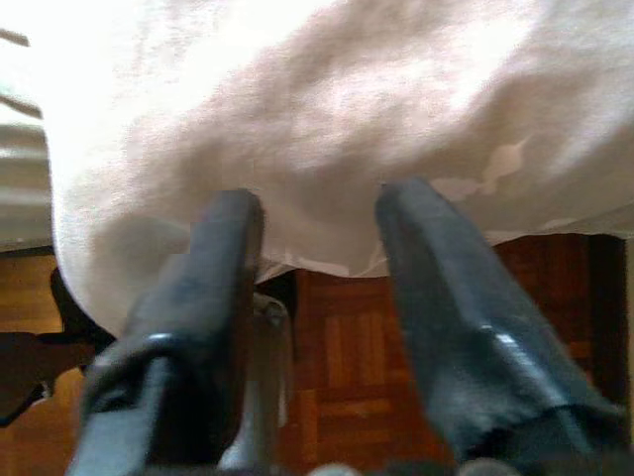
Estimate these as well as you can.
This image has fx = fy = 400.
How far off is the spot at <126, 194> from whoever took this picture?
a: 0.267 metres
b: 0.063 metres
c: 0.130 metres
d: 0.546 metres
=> c
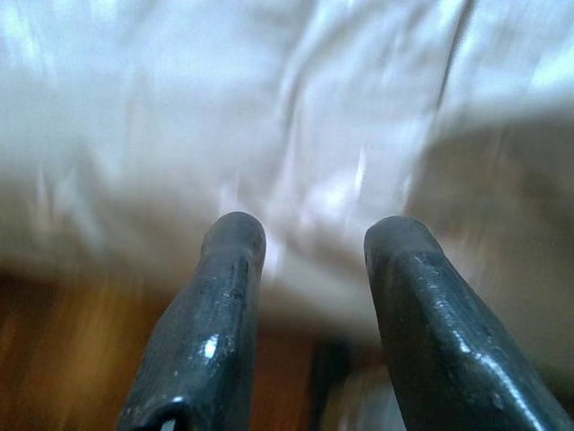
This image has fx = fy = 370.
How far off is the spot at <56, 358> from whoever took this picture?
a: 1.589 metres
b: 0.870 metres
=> b
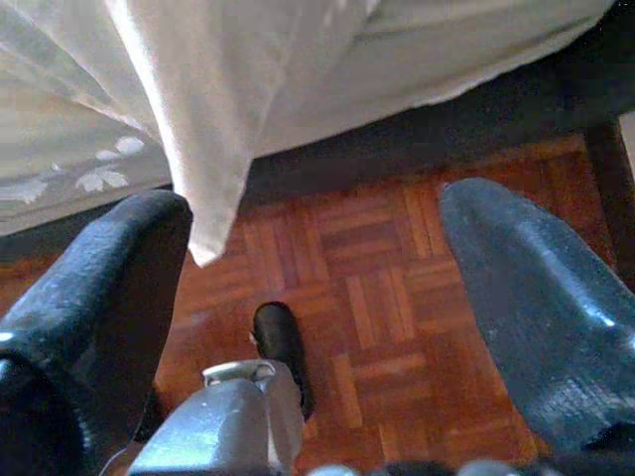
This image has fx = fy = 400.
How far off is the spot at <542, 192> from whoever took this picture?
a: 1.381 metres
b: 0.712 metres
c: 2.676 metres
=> b
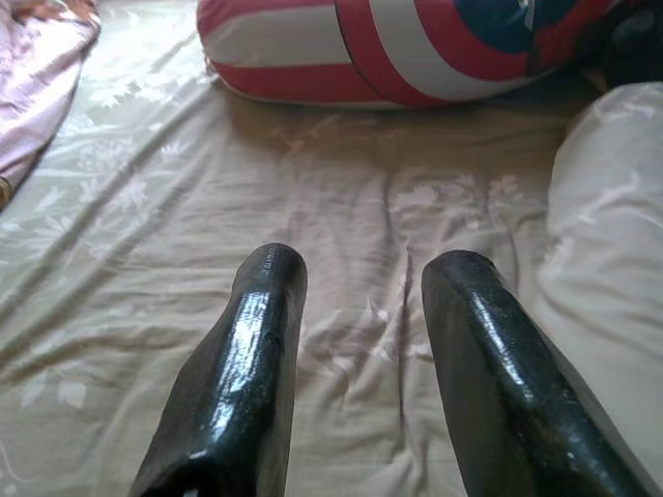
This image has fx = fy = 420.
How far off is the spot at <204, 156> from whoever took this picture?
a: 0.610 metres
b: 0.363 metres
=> a
